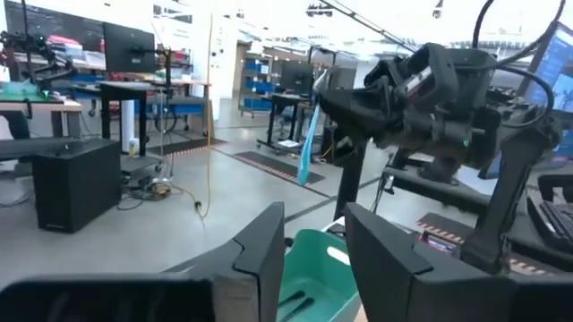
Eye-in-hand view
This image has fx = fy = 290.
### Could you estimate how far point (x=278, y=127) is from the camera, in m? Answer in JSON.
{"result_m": 5.52}

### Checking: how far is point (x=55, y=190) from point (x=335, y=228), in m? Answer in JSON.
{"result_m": 2.05}

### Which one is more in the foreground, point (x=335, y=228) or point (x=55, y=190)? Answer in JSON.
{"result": "point (x=335, y=228)"}

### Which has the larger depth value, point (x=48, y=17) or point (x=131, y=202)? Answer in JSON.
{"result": "point (x=48, y=17)"}

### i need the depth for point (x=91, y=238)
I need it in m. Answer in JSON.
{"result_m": 2.04}

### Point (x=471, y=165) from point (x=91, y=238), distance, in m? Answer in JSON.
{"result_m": 2.39}

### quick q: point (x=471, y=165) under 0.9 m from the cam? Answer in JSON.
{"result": true}

